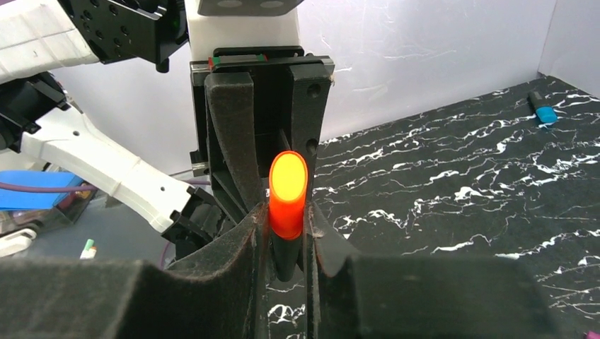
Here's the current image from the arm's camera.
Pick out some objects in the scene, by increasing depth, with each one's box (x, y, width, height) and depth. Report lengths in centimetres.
- white plastic object: [185, 0, 114, 61]; 14.8 cm
- blue marker: [529, 91, 29, 33]; 58.9 cm
- green and white marker: [80, 239, 16, 20]; 62.1 cm
- clear plastic bin: [0, 191, 96, 45]; 70.0 cm

